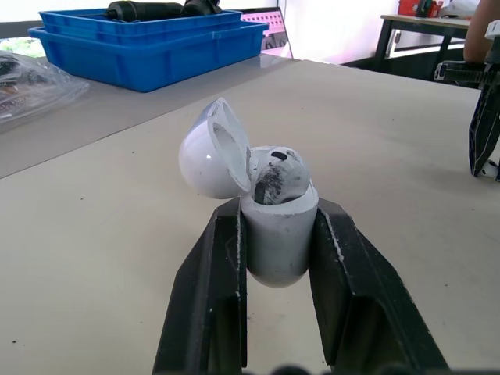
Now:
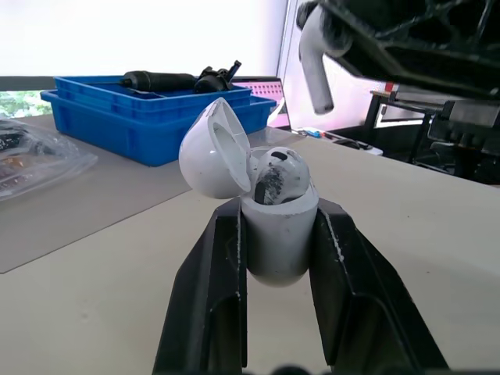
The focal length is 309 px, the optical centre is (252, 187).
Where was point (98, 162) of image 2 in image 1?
[90, 89]
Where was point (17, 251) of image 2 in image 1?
[21, 159]
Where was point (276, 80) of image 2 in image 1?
[276, 10]
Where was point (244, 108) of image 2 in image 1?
[234, 32]
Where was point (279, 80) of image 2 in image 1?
[278, 10]
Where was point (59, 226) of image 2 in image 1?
[57, 141]
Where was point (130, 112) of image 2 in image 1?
[115, 39]
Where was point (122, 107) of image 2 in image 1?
[107, 34]
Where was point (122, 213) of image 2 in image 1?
[114, 129]
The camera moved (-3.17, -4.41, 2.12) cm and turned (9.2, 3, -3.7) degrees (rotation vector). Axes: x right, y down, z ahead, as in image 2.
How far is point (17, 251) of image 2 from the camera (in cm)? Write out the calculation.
Same point in image 1: (21, 159)
Lens distortion: too large to triangulate
Estimated depth ≈ 22.3 cm
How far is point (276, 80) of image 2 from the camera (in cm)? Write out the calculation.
Same point in image 1: (276, 10)
Lens distortion: small
Corrected for the turn = (276, 10) rotated by (-9.2, -3, 3.7) degrees = (268, 72)
Shift in x = 268 - 276 = -8 px, too small to triangulate
Estimated depth ≈ 121.3 cm
